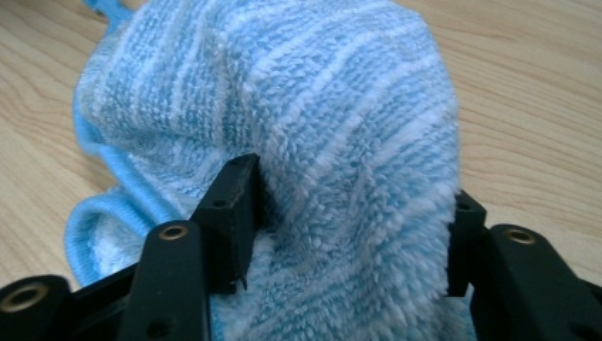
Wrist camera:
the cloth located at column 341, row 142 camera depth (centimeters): 8.1
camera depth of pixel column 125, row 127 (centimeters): 10.7
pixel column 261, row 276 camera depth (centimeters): 8.6
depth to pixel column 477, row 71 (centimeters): 15.2
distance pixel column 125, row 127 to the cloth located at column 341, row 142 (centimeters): 7.7
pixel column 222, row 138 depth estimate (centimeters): 10.0
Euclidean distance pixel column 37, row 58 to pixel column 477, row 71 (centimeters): 22.1
